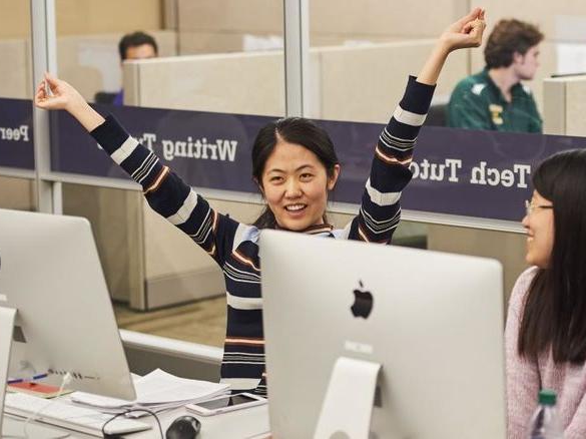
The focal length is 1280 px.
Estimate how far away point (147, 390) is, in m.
2.867
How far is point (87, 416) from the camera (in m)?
2.783
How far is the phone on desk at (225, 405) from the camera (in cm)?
278.3
